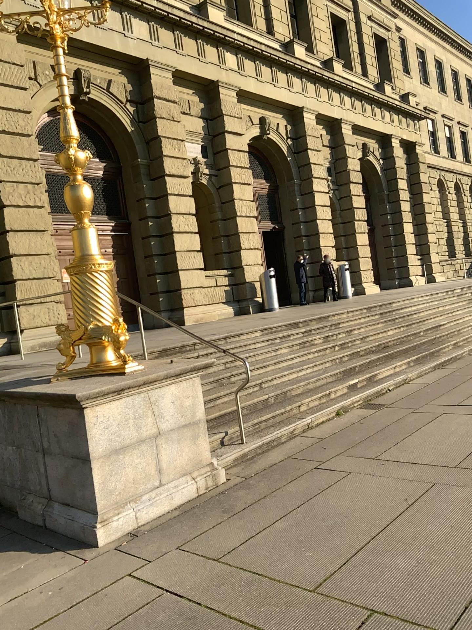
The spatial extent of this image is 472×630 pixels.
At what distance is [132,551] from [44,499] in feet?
3.87

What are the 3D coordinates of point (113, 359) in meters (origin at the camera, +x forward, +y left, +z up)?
(4.63, 1.08, -0.45)

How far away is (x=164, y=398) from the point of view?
4.45 m

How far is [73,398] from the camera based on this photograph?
158 inches

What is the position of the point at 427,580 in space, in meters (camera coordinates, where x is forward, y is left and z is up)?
(2.77, -1.02, -1.44)

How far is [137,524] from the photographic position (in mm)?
4105

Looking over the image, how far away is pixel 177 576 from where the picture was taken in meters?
3.20

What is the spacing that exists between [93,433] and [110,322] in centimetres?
106

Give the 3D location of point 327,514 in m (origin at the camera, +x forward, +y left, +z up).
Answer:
(3.76, -0.66, -1.48)

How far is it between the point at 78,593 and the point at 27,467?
162 cm

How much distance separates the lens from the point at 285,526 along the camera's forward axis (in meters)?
3.66

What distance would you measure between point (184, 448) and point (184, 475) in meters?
0.23

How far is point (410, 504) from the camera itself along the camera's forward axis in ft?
12.2

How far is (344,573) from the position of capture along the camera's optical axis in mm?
2945

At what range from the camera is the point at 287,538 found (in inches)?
137

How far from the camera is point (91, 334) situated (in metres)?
4.64
